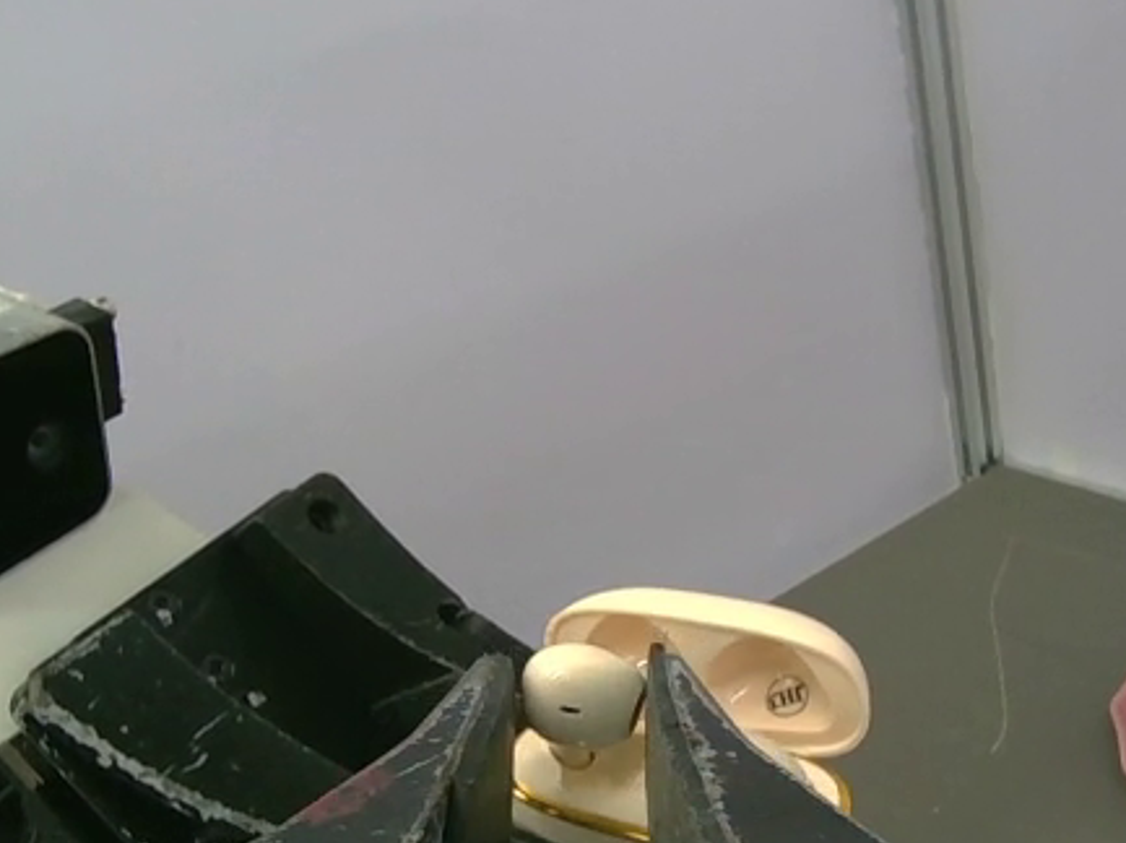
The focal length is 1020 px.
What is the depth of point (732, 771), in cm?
9.9
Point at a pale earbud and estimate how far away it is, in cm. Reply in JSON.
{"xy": [583, 693], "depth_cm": 14.2}
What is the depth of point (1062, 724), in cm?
59.4
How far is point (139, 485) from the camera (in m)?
0.587
